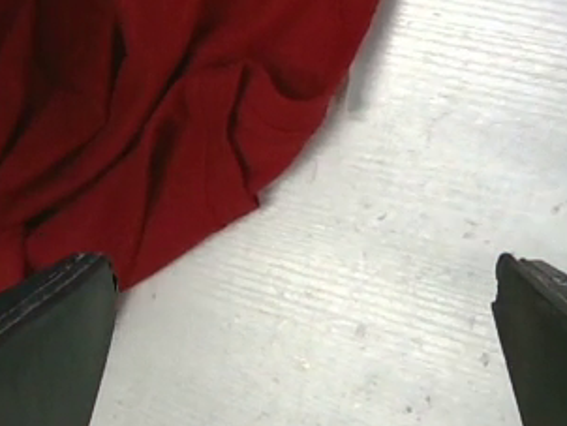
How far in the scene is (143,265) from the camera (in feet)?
1.169

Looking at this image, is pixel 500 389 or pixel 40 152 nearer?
pixel 500 389

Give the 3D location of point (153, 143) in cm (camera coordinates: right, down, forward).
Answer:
(-5.8, -3.1, 33.2)

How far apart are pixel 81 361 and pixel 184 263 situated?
22.6 centimetres

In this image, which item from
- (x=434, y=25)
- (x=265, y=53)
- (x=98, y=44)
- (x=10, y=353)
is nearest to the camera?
(x=10, y=353)

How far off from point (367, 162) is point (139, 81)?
0.107m

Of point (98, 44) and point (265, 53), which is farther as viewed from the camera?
point (98, 44)

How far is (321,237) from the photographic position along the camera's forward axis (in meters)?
0.326

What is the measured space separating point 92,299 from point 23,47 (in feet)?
0.882

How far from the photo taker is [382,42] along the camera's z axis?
30.4 cm

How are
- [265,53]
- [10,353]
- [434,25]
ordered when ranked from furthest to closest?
[265,53], [434,25], [10,353]

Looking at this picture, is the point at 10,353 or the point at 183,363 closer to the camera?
the point at 10,353

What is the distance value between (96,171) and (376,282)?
0.140 meters

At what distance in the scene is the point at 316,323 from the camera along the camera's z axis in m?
0.332

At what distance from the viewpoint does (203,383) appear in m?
0.360

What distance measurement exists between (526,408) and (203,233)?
0.228 m

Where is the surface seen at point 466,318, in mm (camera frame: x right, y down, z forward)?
(75, 42, 304)

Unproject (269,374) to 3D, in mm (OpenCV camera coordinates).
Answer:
(-6, 73, 345)

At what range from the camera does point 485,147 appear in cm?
29.2

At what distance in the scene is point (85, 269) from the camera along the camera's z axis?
13.7 cm

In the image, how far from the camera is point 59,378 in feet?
0.395

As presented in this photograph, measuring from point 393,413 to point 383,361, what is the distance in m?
0.023

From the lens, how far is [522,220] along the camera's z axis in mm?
290
